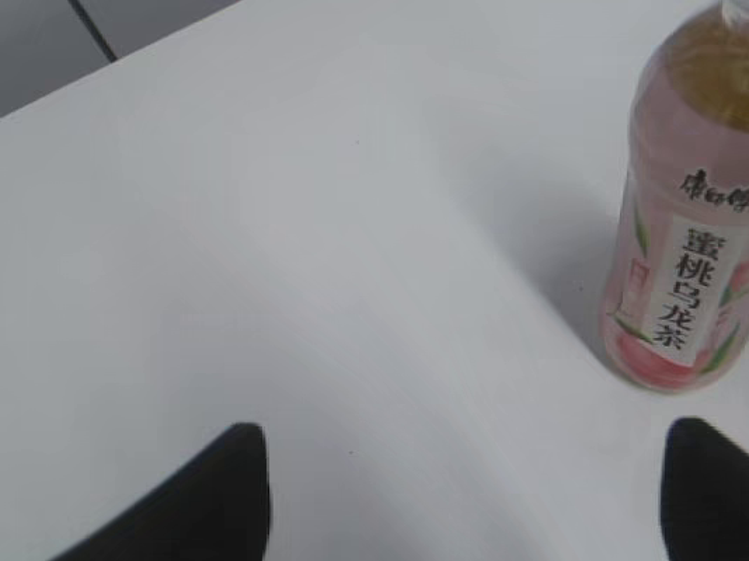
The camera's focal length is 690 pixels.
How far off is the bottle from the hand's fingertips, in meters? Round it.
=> ~0.12 metres
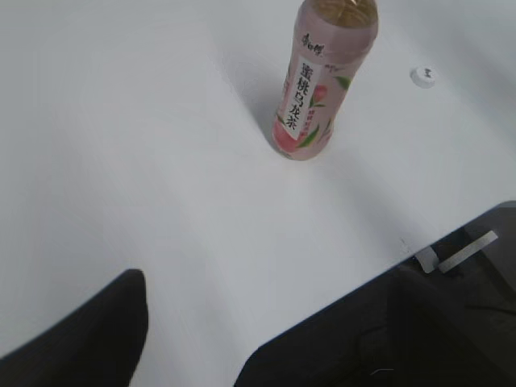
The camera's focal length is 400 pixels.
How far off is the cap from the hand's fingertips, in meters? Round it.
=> ~0.44 metres
